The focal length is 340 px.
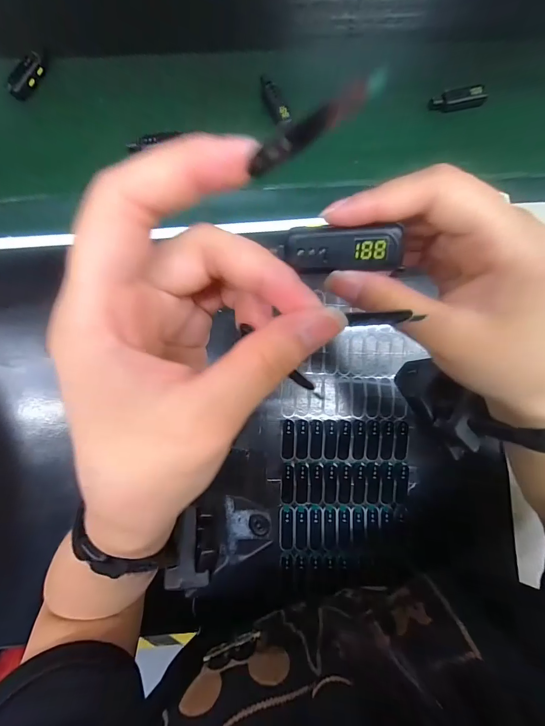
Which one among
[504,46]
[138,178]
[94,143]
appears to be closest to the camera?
[138,178]

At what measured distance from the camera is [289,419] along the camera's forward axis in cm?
31.4

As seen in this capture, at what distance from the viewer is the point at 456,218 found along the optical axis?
0.376ft

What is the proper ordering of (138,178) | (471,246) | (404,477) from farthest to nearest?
(404,477) > (471,246) > (138,178)

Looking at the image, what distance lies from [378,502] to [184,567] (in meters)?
0.212

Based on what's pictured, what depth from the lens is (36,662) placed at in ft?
0.638

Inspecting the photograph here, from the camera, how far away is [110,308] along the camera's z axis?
0.281ft

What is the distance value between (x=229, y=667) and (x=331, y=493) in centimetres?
15.5

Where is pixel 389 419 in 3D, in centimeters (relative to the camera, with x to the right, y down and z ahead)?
(10.8, 5.2, 31.5)

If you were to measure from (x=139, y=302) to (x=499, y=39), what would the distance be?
2.233 ft

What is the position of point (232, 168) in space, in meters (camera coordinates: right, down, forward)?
(-0.010, -0.048, 0.083)

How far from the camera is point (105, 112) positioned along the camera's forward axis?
403 millimetres

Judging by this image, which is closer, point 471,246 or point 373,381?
point 471,246

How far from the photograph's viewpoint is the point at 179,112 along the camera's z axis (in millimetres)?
449

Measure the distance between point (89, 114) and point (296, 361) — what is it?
463mm

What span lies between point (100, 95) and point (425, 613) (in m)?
0.565

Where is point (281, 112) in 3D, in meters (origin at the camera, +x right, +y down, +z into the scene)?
(0.009, -0.249, 0.339)

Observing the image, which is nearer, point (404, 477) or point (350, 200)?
point (350, 200)

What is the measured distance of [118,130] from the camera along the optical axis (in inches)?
16.61

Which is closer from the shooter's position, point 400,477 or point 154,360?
point 154,360

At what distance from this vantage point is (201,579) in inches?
6.36

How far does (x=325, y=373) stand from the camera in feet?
1.068

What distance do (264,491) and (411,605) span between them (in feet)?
0.477
